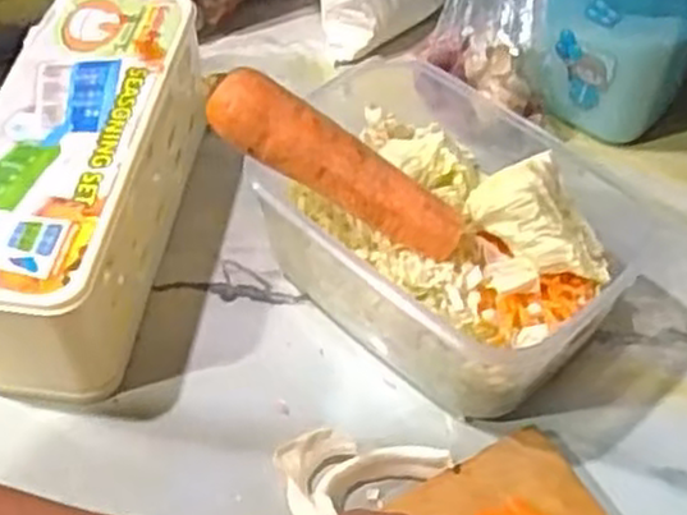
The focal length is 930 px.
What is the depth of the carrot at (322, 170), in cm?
48.3
